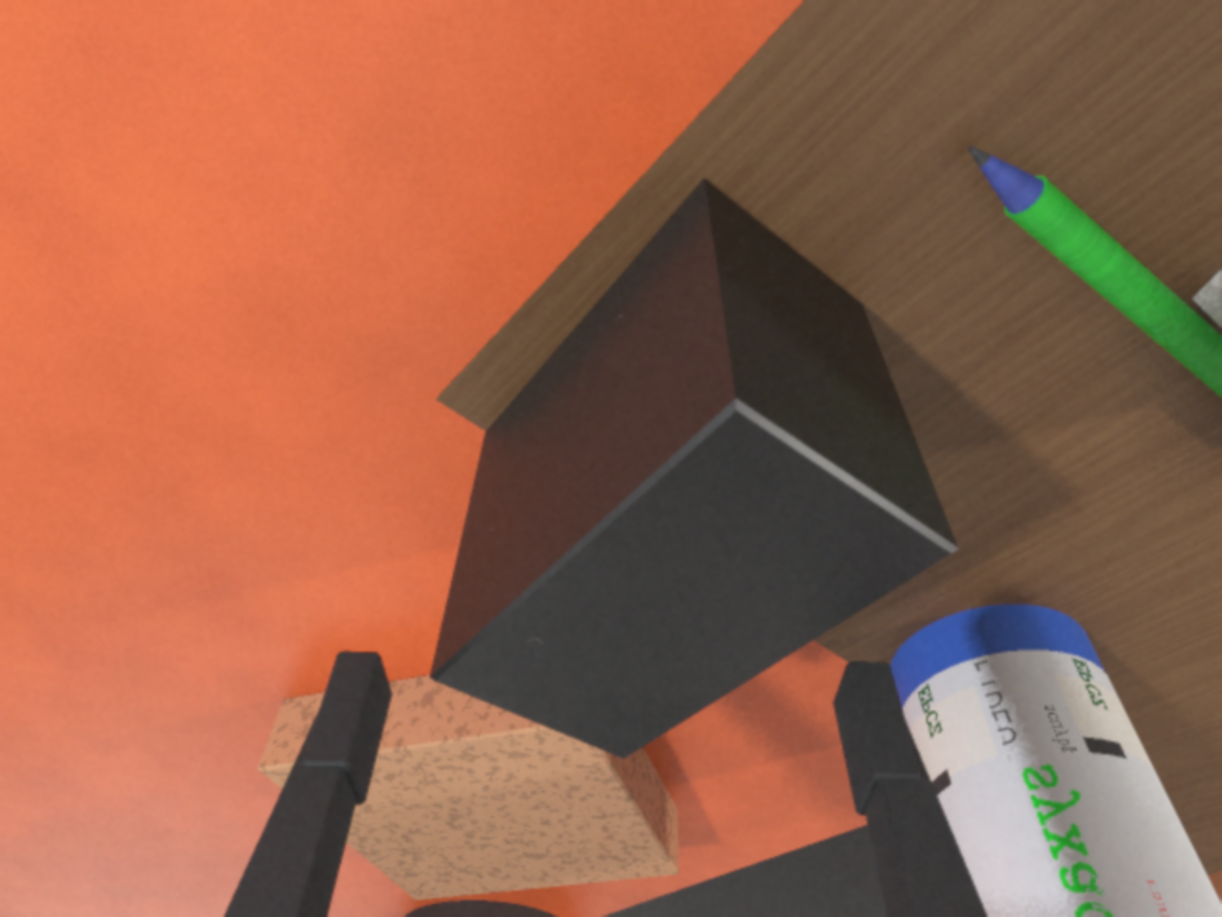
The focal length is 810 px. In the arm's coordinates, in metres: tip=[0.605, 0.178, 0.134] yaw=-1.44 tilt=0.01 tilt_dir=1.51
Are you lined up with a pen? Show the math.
Pen: pixel (1106, 266)
Where the gripper would land: (620, 434)
Error right in the picture ≈ 0.087 m
Error up in the picture ≈ 0.048 m
Picture right, in the arm's axes = (cos(yaw), sin(yaw)) = (cos(-1.44), sin(-1.44)) = (0.130, -0.991)
Picture up, in the arm's axes = (-sin(yaw), cos(yaw)) = (0.991, 0.130)
Move = error right * picture right + error up * picture up = 0.087 * (0.130, -0.991) + 0.048 * (0.991, 0.130) = (0.059, -0.080) m
Target = tip + move = (0.605, 0.178) + (0.059, -0.080) = (0.664, 0.098) m
Distance to move = sqrt(0.059^2 + (-0.080)^2) = 0.099 m
Lined up (within 0.02 m)? 0.099 >= 0.02, so no
